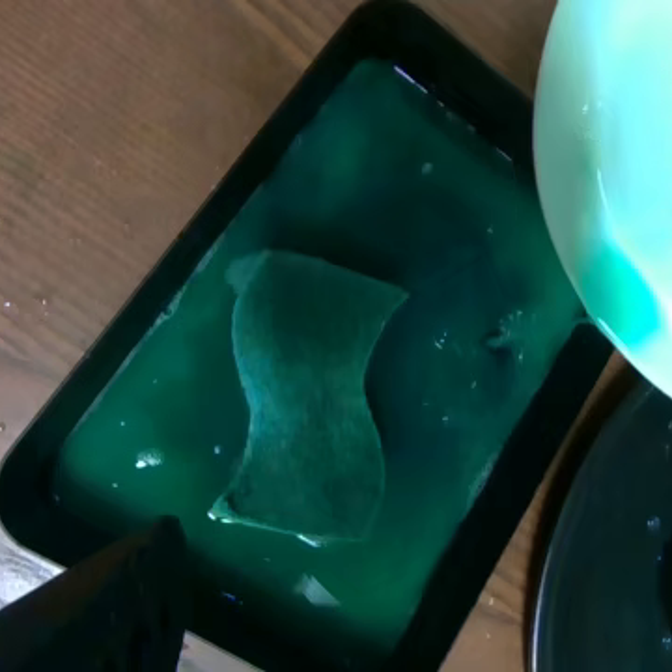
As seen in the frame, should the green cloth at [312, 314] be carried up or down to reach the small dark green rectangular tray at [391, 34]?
Up
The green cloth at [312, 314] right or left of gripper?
Left
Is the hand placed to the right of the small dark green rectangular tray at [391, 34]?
Yes
